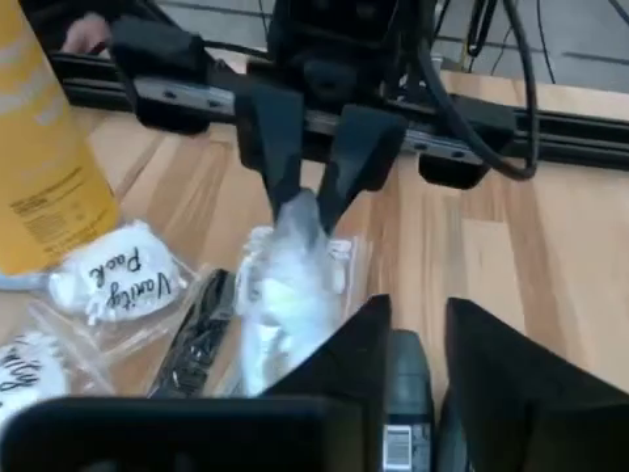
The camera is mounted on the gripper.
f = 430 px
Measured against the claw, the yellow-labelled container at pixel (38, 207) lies left.
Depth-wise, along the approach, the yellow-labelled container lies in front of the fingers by 16.6 cm.
